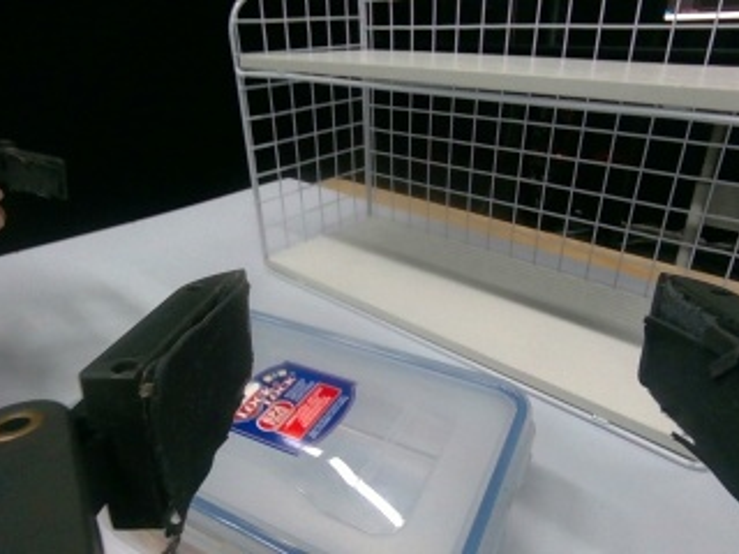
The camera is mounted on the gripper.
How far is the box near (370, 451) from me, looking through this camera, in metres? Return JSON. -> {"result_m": 0.206}
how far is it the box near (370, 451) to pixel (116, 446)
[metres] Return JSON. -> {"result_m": 0.153}
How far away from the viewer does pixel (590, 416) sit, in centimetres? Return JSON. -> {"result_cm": 30.5}
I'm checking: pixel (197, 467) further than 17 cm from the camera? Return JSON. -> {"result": false}
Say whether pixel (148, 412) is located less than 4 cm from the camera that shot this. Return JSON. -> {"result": false}
